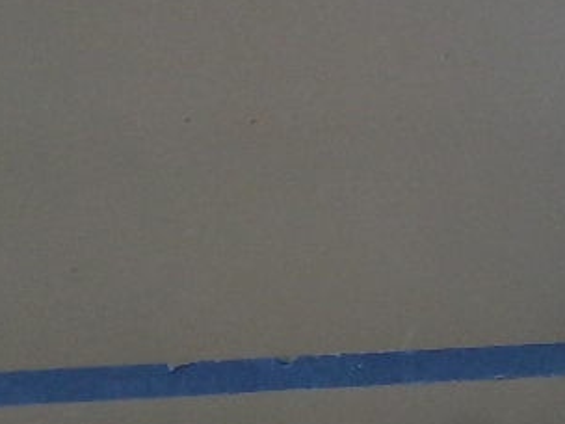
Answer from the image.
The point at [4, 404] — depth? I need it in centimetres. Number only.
25.6
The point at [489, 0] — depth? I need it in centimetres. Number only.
29.5
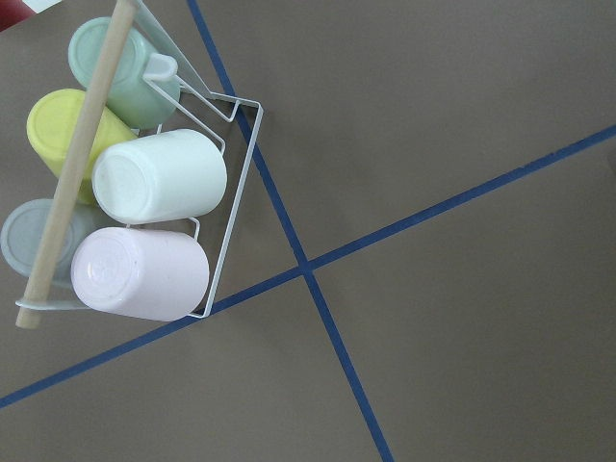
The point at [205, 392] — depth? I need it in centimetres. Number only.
44.5
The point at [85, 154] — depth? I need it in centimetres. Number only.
30.9
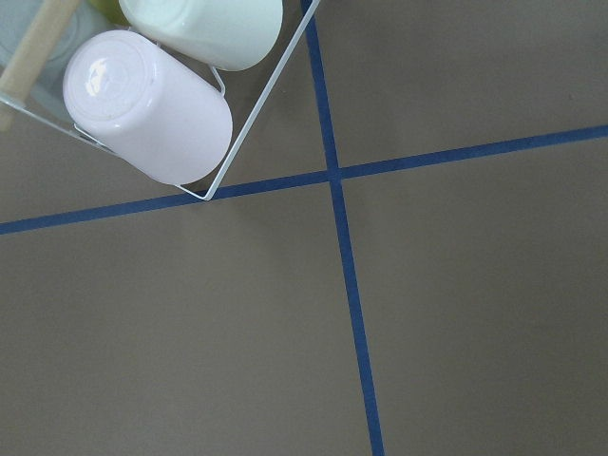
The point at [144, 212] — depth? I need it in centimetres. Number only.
38.7
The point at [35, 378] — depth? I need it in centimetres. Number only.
38.7
